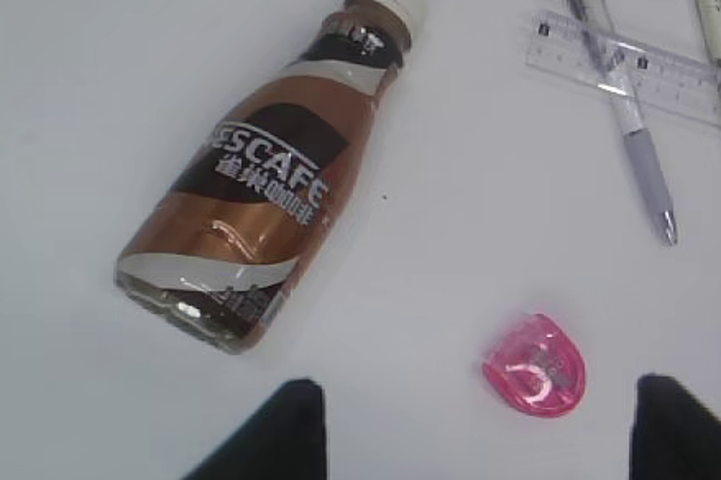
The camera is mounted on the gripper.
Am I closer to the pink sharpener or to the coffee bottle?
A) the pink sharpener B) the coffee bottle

B

